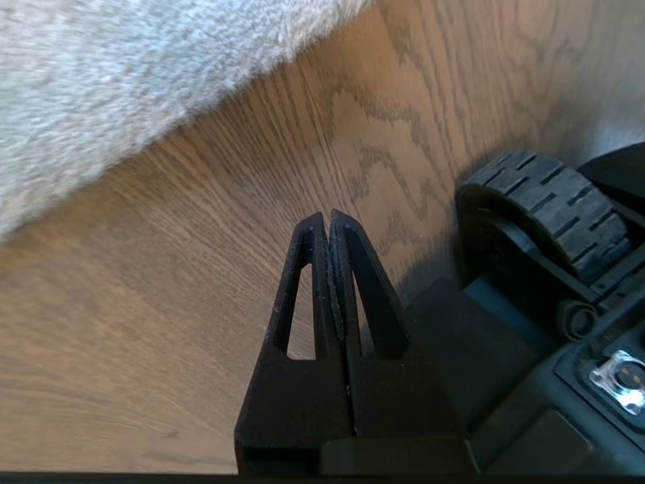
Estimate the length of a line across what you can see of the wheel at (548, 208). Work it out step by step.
Physical span ≈ 6.1 cm
Edge pixels: (531, 239), (572, 168)
Span in pixels = sqrt((572 - 531)^2 + (239 - 168)^2) = 82 px
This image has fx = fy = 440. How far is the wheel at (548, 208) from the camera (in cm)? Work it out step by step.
Depth = focal length * physical span / span in pixels = 440 * 6.1 / 82 = 32.7 cm
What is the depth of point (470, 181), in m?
0.38
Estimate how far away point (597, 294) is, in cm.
30.6
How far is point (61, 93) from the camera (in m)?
0.19
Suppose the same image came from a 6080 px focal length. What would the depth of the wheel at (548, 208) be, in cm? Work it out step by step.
Depth = focal length * physical span / span in pixels = 6080 * 6.1 / 82 = 452.3 cm
